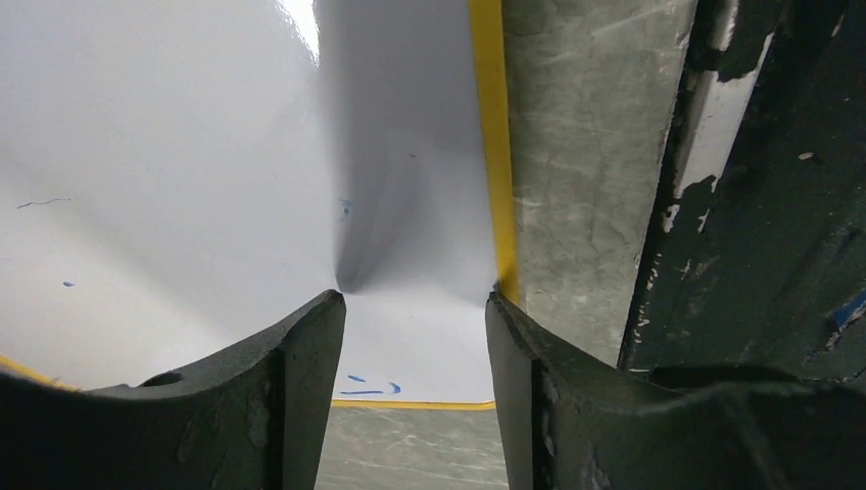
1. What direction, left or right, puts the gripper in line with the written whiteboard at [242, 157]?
My answer: left.
